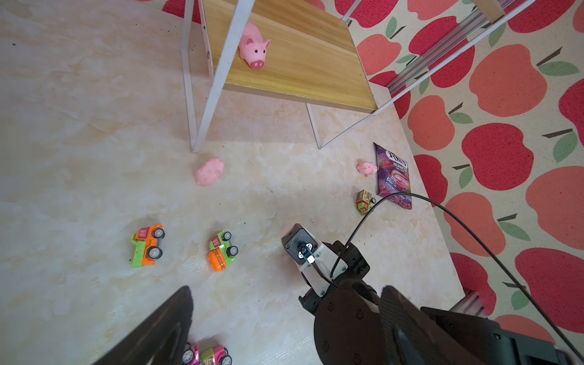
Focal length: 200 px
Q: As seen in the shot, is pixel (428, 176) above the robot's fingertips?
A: yes
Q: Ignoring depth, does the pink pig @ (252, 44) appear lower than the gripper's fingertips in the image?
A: no
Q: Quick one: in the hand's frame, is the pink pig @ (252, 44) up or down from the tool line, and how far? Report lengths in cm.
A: 11.0 up
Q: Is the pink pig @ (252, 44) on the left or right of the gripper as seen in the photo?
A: left
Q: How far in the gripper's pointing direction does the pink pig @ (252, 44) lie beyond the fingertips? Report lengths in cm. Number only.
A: 20.7
